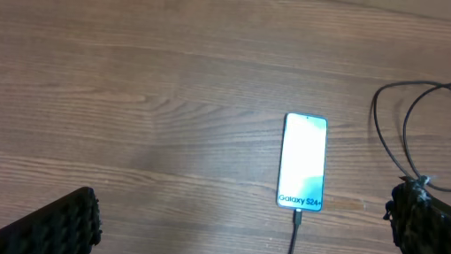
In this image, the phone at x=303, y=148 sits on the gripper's right.
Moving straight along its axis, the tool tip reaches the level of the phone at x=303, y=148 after 336mm.
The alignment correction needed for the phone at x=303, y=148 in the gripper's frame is 114mm to the right and 216mm down.
